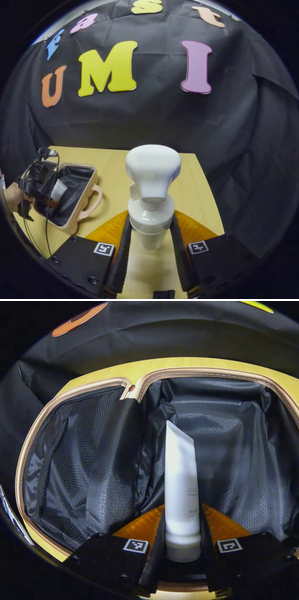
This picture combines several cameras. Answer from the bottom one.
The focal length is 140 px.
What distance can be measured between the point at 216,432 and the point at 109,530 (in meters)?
0.20

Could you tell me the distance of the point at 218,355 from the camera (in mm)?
267

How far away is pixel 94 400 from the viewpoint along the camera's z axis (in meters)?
0.20

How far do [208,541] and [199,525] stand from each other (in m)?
0.03

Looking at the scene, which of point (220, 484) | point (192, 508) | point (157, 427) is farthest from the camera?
point (157, 427)

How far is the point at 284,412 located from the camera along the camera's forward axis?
101 mm

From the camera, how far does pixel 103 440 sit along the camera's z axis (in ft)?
0.43

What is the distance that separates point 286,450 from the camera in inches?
3.96

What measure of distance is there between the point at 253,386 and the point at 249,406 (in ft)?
0.15

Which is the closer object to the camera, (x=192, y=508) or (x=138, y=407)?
(x=192, y=508)

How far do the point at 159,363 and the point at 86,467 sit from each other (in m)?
0.37

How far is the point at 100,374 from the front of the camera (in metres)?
0.38

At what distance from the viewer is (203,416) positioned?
0.18 m

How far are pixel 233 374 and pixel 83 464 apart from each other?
26.0 centimetres

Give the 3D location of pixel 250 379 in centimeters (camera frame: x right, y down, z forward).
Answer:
(14.7, -13.4, 13.3)

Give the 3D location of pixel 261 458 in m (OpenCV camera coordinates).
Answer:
(0.157, 0.013, 0.137)

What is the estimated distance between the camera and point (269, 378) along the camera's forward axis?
0.11m

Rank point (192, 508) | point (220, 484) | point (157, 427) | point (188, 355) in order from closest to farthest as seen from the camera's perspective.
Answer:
point (192, 508), point (220, 484), point (157, 427), point (188, 355)

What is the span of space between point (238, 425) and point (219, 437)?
0.138ft

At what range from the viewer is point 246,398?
0.528 feet

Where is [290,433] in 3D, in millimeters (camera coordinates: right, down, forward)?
(172, -27, 91)

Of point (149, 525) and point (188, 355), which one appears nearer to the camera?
point (149, 525)
